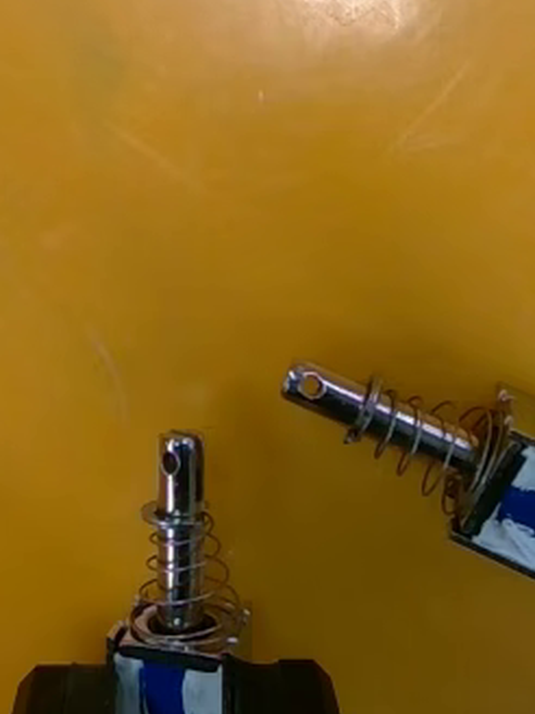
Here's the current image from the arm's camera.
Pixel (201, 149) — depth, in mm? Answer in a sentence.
The depth of pixel (201, 149) is 102 mm.
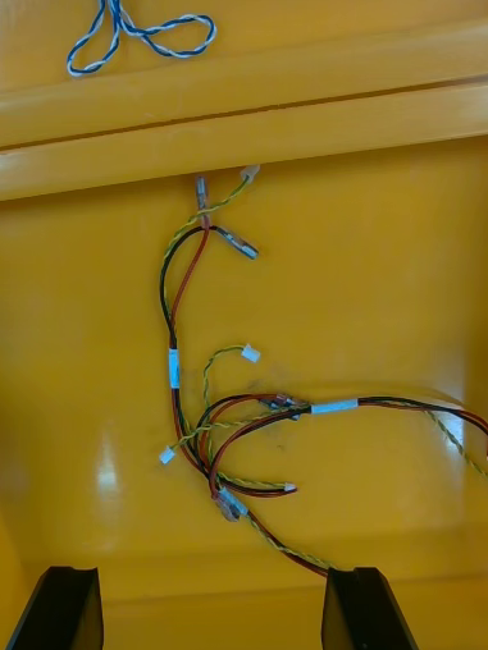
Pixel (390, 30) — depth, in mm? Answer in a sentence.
The depth of pixel (390, 30) is 200 mm.
